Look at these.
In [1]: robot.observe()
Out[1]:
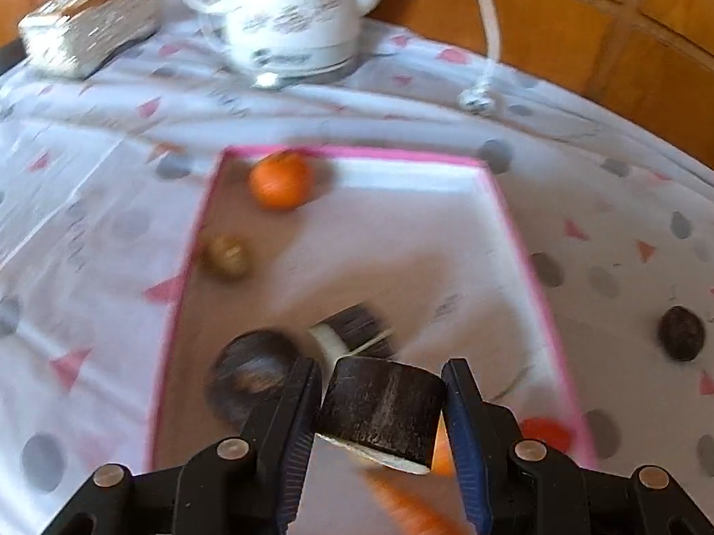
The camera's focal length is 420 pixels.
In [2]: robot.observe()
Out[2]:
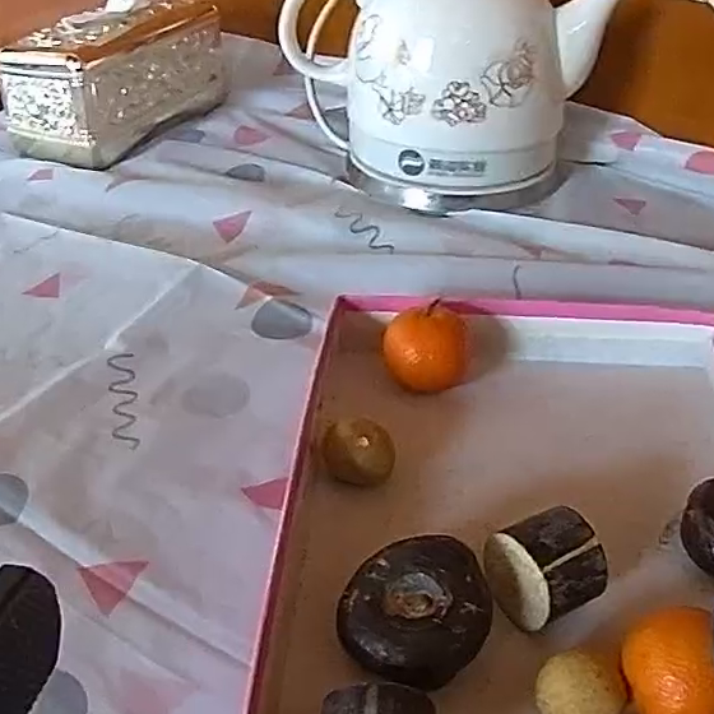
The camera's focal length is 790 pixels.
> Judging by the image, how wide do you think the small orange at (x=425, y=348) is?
4 centimetres.
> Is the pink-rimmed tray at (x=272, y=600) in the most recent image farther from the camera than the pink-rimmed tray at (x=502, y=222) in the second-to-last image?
No.
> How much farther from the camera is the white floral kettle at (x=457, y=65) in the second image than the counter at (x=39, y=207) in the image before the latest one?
21 centimetres.
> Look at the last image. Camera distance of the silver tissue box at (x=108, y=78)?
54 centimetres.
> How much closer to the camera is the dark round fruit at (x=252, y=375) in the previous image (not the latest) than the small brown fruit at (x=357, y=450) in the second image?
12 centimetres.
